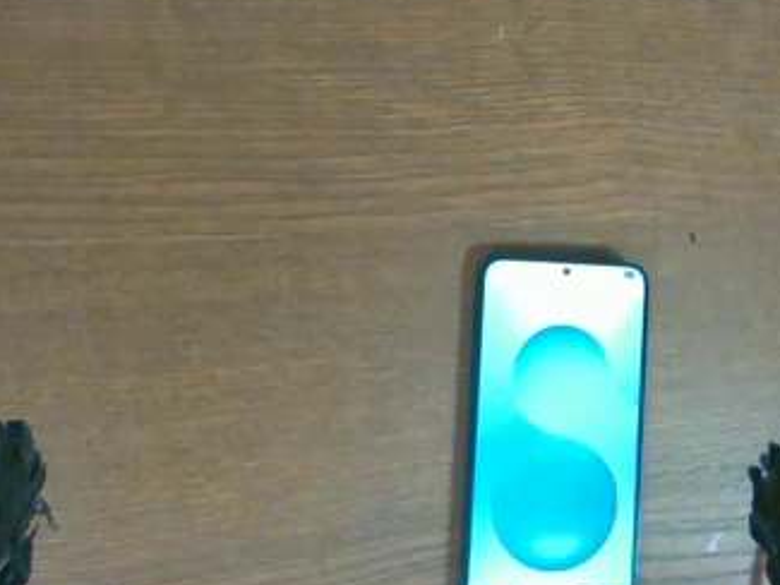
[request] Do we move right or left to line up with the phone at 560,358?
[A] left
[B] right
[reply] [B] right
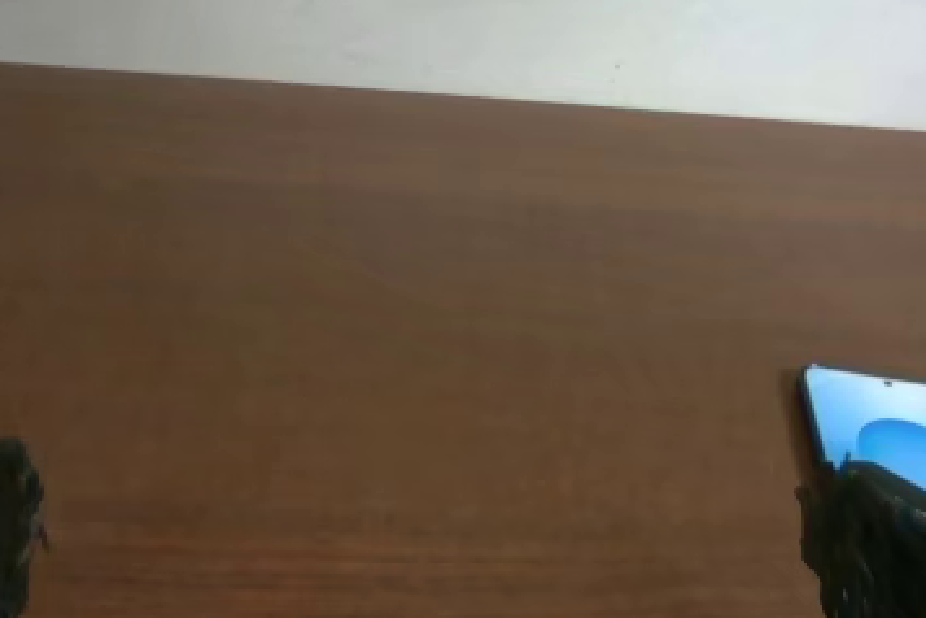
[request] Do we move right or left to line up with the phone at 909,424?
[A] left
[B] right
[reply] [B] right
